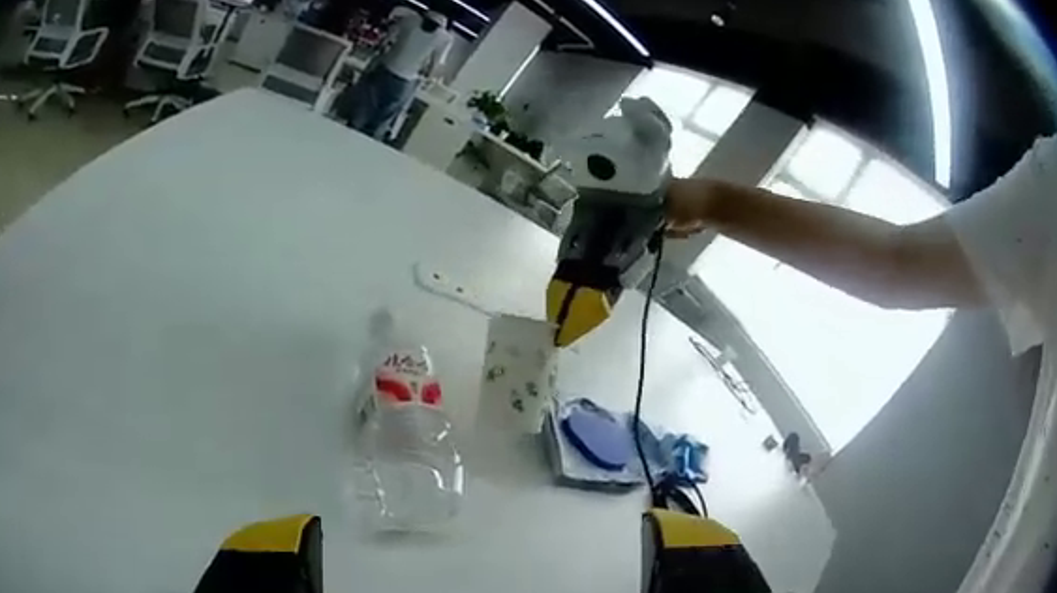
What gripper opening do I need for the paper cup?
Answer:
5 cm
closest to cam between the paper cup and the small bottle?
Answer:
the small bottle
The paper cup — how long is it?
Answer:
8 cm
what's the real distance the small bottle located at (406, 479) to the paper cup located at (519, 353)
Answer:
12 cm
